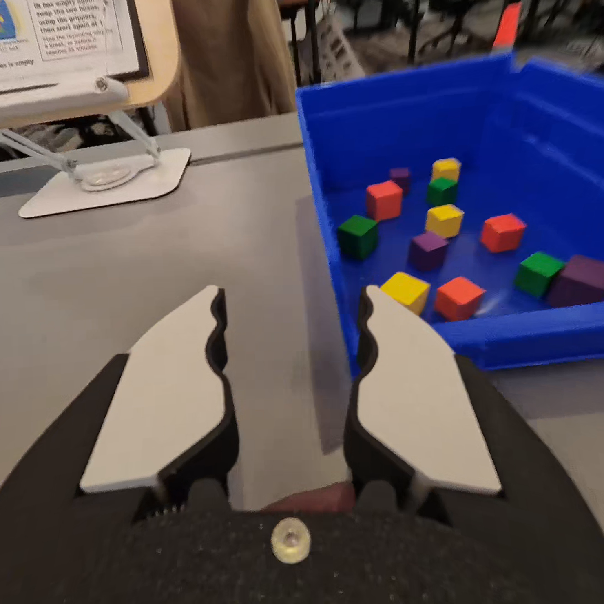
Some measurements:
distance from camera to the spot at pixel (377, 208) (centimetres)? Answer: 31.8 centimetres or so.
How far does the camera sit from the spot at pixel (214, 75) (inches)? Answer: Estimated at 60.5 inches.
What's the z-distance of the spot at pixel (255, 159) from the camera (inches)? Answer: 19.3 inches, roughly.
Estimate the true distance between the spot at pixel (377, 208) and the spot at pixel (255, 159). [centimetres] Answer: About 25.2 centimetres, straight-line.
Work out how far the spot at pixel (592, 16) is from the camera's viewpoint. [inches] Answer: Its depth is about 79.4 inches.
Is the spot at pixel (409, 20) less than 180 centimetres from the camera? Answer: no
